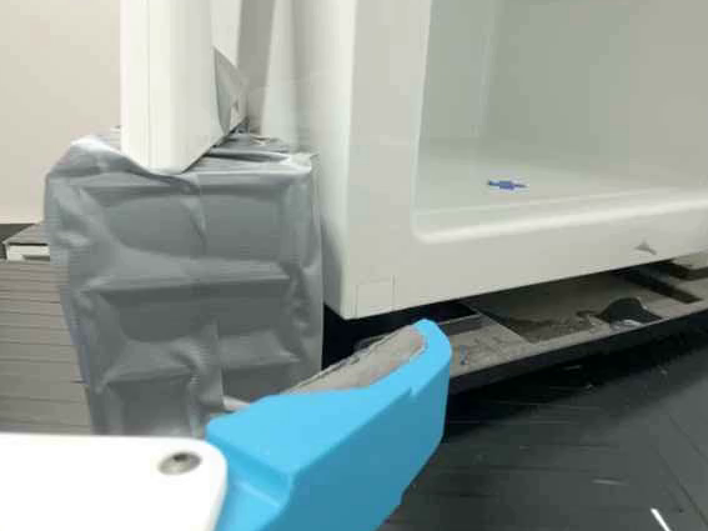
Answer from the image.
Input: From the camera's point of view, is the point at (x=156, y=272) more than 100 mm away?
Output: Yep
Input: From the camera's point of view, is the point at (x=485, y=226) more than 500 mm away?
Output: Nope
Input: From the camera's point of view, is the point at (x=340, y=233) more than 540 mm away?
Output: Nope
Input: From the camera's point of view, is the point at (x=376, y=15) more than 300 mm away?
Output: Nope
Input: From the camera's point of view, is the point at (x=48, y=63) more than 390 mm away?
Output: Yep
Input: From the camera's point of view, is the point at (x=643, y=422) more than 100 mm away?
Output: Yep
